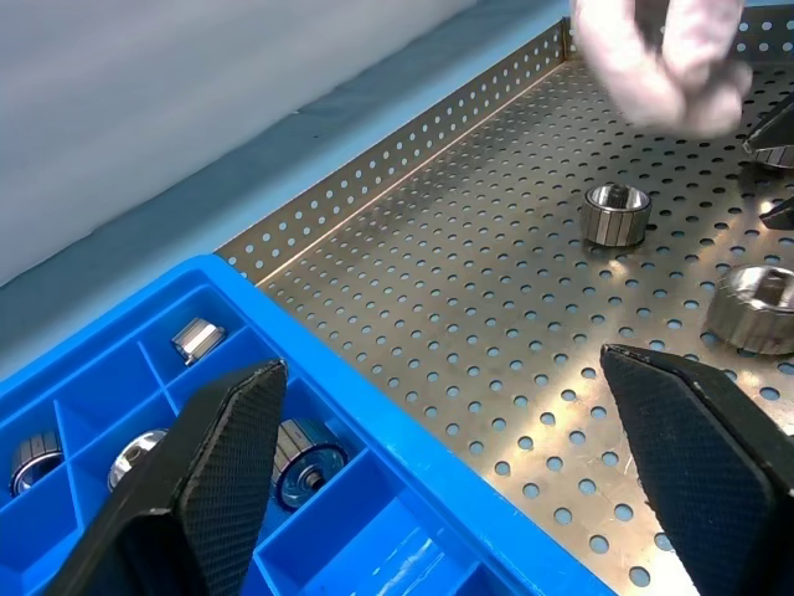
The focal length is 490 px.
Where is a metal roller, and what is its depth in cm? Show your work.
Location: (615, 210)
Edge pixels: (582, 209), (647, 222)
Span in the image = sqrt((647 - 582)^2 + (222 - 209)^2) = 66 px
Actual span ≈ 3.8 cm
Depth = focal length * actual span / span in the image = 490 * 3.8 / 66 = 28.2 cm
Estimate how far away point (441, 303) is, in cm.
30.2
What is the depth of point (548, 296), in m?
0.28
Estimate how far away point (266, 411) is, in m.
0.09
